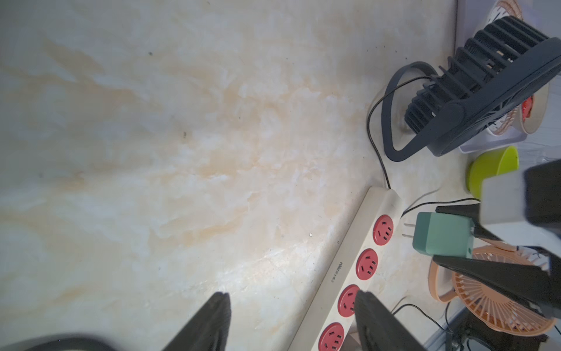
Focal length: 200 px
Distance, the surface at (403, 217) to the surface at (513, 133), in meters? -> 0.371 m
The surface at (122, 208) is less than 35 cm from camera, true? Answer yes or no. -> yes
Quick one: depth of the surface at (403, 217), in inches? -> 12.1 in
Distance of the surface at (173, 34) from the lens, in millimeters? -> 145 mm
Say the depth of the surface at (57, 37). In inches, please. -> 4.7 in
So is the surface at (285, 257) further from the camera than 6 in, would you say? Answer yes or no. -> yes
